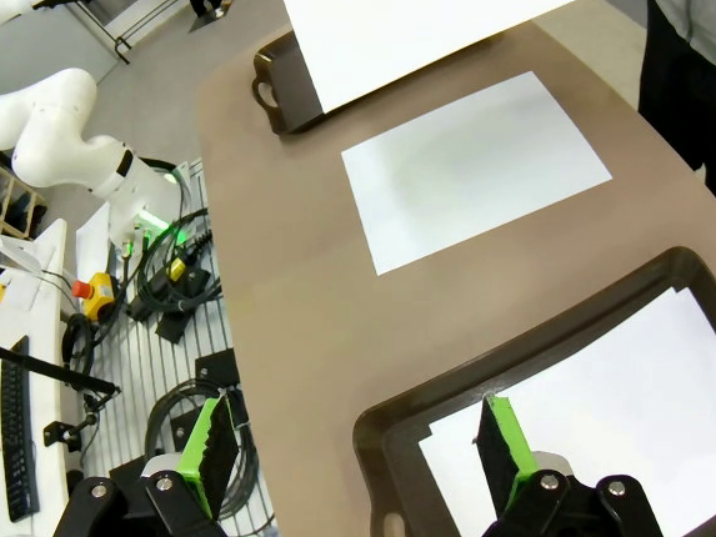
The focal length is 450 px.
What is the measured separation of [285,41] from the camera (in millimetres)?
792

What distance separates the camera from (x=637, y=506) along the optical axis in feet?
0.24

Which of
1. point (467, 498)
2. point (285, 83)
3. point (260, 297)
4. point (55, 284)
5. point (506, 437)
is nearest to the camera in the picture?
point (506, 437)

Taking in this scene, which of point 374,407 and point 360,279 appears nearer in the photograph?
point 374,407

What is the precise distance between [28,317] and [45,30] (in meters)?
3.74

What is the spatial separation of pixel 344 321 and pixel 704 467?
411mm

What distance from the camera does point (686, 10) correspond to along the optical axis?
37.5 centimetres

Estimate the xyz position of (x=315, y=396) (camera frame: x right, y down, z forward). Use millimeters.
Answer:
(-47, 141, 483)

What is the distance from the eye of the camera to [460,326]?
1.488 ft

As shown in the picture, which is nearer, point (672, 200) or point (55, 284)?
point (672, 200)

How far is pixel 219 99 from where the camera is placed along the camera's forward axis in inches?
32.55

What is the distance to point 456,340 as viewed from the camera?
44.9cm

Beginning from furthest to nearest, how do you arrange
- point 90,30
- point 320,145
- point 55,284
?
point 90,30, point 55,284, point 320,145

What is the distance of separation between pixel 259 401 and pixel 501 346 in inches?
11.12

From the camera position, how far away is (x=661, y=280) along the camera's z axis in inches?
14.96

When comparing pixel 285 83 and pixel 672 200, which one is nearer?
pixel 672 200

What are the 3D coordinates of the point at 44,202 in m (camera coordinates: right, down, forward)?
(-2.435, -0.516, 2.904)

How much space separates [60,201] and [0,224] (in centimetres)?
50.7

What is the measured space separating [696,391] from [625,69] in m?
1.55

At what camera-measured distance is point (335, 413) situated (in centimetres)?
46.5

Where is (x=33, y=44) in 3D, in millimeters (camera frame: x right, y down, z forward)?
(-3023, -2100, 3058)

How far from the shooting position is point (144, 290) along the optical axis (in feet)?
2.69

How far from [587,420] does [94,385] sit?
0.73 metres
